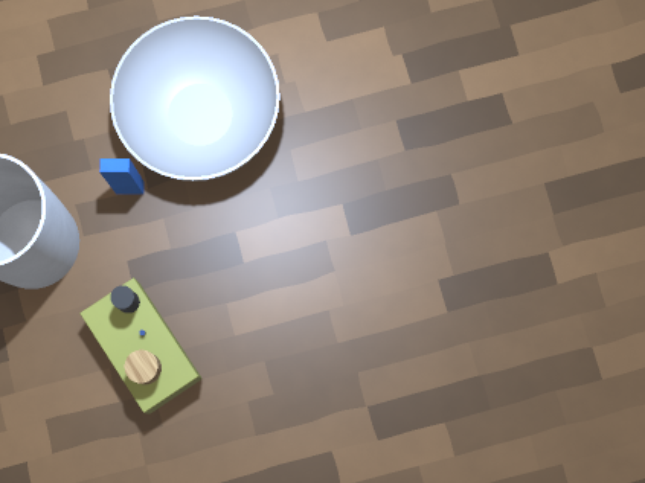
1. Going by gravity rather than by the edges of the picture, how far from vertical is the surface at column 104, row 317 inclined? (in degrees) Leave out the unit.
90
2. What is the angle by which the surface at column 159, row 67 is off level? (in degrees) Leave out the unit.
46
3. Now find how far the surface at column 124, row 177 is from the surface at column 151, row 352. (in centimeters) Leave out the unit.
16.5
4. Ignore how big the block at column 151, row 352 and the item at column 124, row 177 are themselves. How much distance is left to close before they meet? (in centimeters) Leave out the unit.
8.9
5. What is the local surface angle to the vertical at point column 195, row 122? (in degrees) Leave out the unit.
90
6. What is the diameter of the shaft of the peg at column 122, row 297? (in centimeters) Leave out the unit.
2.2
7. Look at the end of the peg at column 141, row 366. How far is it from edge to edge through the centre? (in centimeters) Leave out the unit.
3.0
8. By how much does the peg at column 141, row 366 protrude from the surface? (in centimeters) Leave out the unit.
2.6
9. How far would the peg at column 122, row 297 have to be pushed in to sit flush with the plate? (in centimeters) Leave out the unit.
3.5
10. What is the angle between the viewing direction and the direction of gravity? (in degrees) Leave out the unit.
11
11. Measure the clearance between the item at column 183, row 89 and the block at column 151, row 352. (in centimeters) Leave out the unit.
10.1
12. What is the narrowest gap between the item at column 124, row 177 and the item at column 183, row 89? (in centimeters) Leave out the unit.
0.7
